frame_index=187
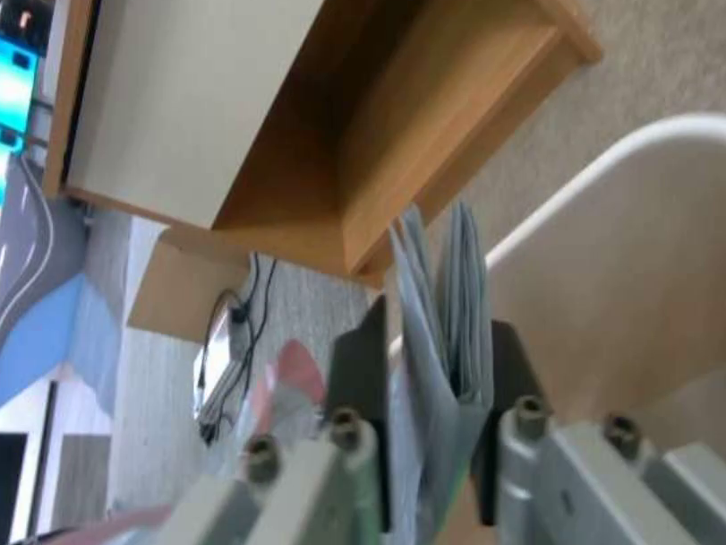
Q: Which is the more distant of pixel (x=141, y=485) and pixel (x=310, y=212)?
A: pixel (x=141, y=485)
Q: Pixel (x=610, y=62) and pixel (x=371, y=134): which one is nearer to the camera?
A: pixel (x=610, y=62)
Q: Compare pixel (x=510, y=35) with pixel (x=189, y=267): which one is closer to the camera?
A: pixel (x=510, y=35)
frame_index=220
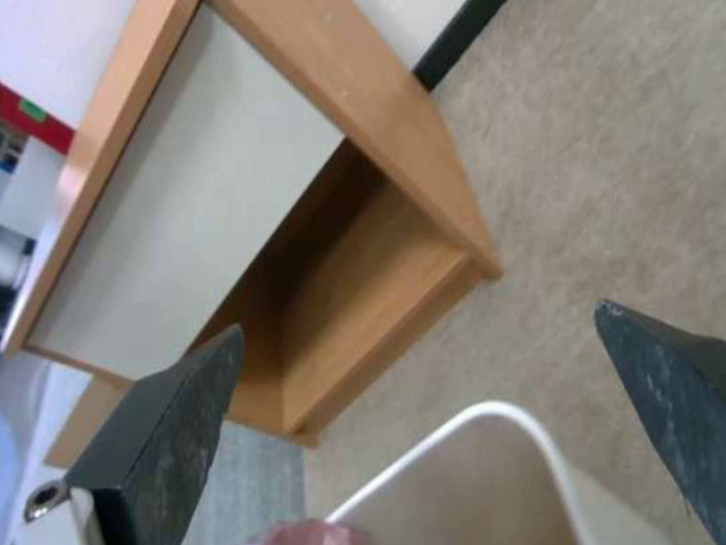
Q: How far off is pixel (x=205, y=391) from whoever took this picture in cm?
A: ~10.2 cm
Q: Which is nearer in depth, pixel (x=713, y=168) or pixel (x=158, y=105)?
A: pixel (x=158, y=105)
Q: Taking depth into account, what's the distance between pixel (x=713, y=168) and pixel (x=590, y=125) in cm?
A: ~15.8 cm
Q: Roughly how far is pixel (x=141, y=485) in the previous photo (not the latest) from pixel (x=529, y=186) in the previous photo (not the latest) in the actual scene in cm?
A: ~174.0 cm
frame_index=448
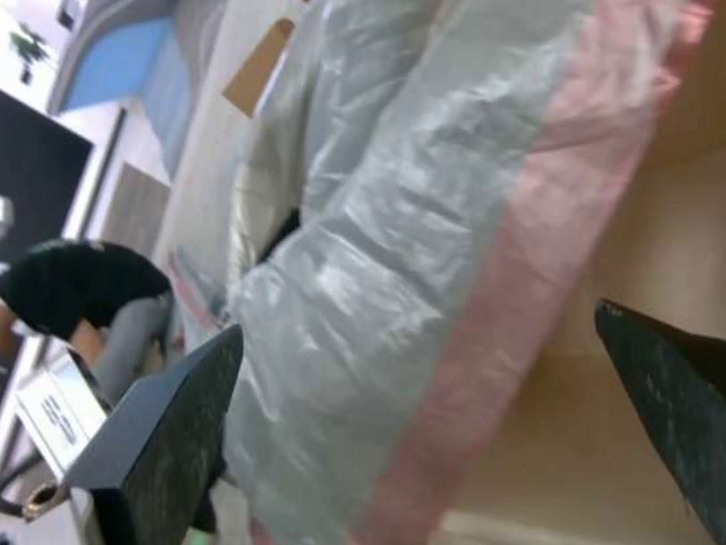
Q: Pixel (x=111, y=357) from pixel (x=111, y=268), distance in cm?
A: ~23.6 cm
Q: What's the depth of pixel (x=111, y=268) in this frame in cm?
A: ~160.1 cm
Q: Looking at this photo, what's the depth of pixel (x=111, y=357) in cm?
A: ~155.9 cm
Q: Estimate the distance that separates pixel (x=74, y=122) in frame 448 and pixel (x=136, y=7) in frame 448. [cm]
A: ~112.2 cm
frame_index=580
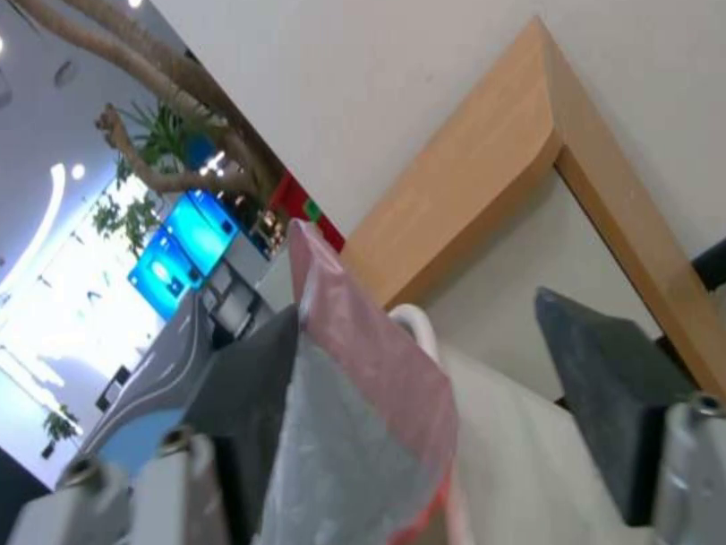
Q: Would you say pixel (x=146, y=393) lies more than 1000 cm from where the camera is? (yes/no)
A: no
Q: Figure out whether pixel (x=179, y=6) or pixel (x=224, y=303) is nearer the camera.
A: pixel (x=179, y=6)
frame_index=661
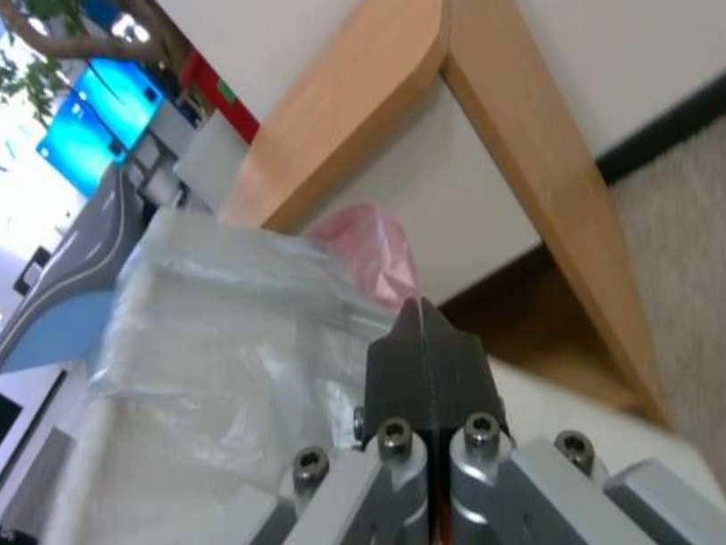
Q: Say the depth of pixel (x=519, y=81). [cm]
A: ~43.4 cm
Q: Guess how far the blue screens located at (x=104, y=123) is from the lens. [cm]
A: ~530.6 cm
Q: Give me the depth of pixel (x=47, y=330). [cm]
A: ~464.9 cm
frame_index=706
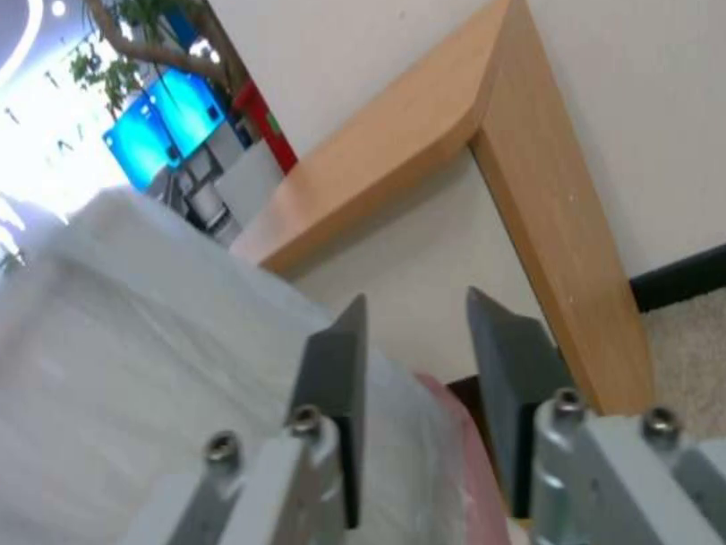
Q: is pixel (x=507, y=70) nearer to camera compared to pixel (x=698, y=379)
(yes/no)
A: yes
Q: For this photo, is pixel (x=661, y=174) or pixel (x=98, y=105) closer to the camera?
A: pixel (x=661, y=174)
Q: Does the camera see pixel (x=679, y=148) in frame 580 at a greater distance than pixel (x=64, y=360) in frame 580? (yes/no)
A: no
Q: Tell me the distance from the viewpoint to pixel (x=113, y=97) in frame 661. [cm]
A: ~540.4 cm
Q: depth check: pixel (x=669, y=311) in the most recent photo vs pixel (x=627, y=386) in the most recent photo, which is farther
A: pixel (x=669, y=311) in the most recent photo
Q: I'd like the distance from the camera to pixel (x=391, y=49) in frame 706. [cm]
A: ~64.6 cm
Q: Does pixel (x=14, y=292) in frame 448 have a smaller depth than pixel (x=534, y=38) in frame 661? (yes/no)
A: no
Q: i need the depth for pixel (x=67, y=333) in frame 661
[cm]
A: ~475.4 cm
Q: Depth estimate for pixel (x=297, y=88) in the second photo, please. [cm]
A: ~39.0 cm
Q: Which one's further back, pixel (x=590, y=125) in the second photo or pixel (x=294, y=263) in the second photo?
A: pixel (x=294, y=263) in the second photo
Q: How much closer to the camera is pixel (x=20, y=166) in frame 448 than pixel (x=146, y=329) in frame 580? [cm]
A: 85.5 cm
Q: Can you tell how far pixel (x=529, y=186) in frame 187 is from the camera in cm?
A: ~51.2 cm
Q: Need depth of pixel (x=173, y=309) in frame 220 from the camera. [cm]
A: ~52.2 cm
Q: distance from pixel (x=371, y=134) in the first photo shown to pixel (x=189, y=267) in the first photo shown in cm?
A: ~63.9 cm
